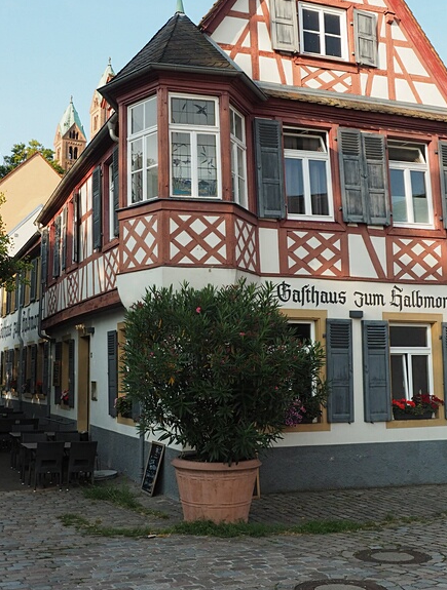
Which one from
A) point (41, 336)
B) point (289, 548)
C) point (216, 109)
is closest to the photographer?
point (289, 548)

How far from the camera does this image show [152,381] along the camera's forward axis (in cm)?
911

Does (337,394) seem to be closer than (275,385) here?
No

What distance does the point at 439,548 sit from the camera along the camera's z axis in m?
8.45

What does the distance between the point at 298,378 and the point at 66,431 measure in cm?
736

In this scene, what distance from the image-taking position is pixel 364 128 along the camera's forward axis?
1342 centimetres

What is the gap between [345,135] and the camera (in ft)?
43.4

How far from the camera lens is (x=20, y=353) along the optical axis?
86.6 feet

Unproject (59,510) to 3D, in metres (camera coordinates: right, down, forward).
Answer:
(-2.27, 2.98, 10.82)

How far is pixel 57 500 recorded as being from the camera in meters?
11.7

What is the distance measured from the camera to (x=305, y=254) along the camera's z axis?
1269cm

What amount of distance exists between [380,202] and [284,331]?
479cm

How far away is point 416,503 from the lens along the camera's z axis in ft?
37.1

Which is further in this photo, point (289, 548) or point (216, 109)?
point (216, 109)

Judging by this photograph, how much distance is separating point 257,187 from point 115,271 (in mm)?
2980

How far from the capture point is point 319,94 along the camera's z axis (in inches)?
517

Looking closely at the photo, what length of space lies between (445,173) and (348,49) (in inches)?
111

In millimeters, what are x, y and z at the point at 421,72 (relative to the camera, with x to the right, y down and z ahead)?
(3666, -4122, 14200)

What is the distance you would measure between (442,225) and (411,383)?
284cm

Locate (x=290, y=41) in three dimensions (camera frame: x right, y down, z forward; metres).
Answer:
(1.14, -4.32, 13.05)

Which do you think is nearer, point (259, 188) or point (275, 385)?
point (275, 385)

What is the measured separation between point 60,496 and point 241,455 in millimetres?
4186

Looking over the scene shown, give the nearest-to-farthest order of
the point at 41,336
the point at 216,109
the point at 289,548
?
1. the point at 289,548
2. the point at 216,109
3. the point at 41,336
